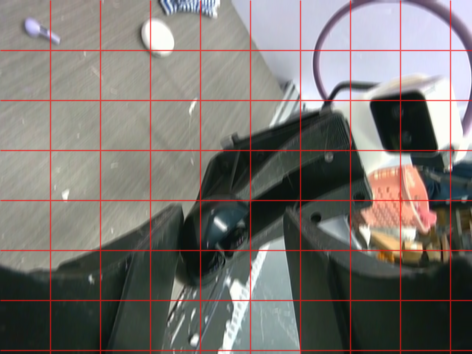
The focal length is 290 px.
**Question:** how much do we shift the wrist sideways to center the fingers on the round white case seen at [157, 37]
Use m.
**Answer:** Estimate: 0.111 meters left.

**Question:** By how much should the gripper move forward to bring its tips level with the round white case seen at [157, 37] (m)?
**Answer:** Looks like 0.332 meters.

